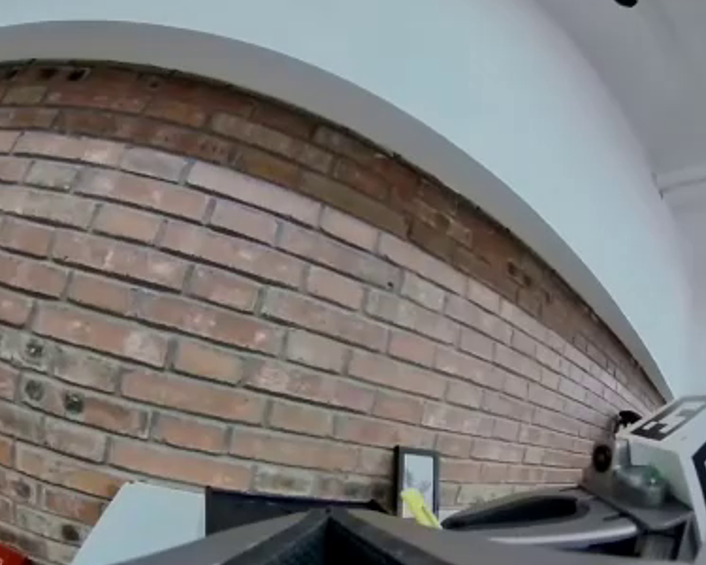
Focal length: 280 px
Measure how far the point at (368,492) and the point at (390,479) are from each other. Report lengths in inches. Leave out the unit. 2.1
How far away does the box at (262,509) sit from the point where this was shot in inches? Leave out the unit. 9.5
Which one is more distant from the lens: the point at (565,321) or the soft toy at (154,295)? No soft toy in view.
